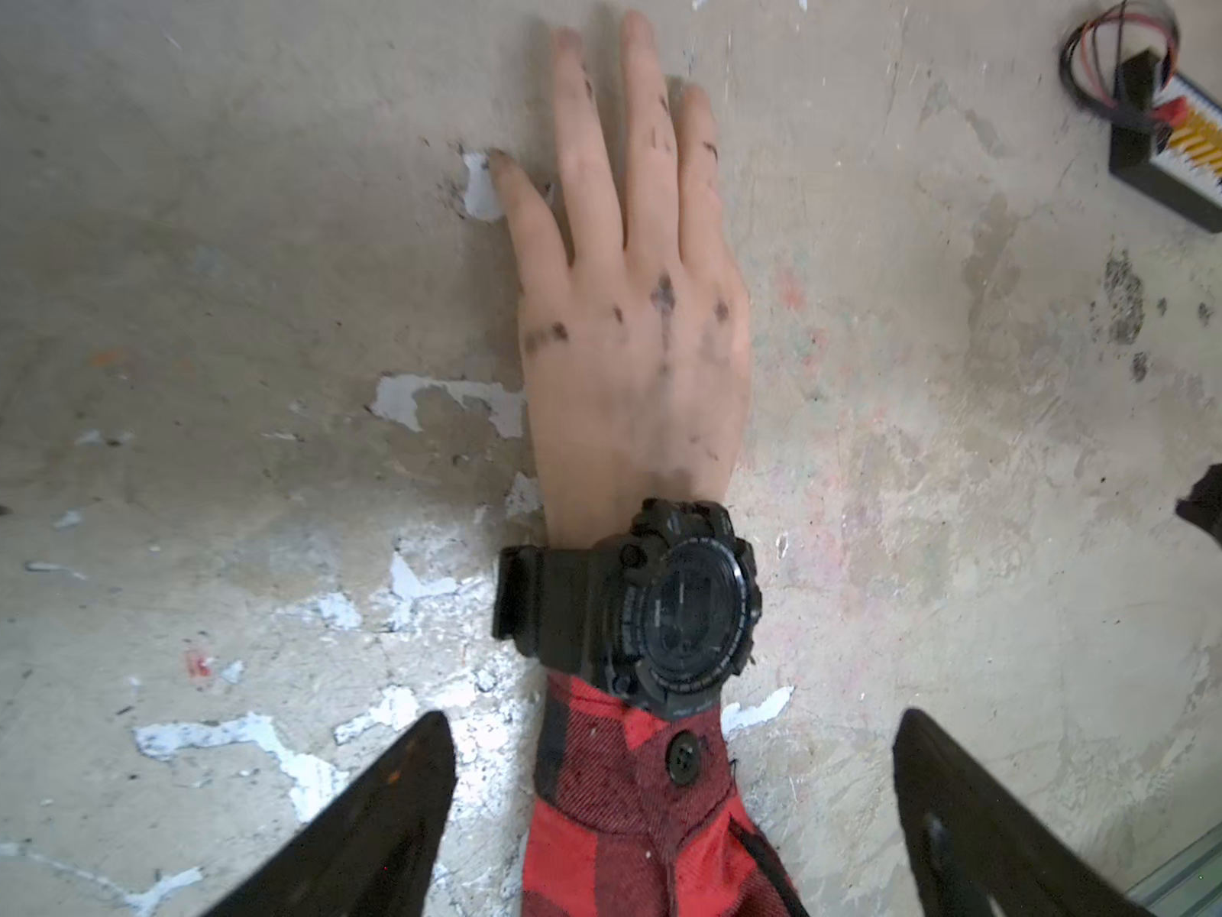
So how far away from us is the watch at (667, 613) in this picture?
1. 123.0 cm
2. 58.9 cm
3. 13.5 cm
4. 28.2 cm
3
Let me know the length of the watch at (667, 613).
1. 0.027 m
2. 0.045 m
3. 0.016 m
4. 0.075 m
4
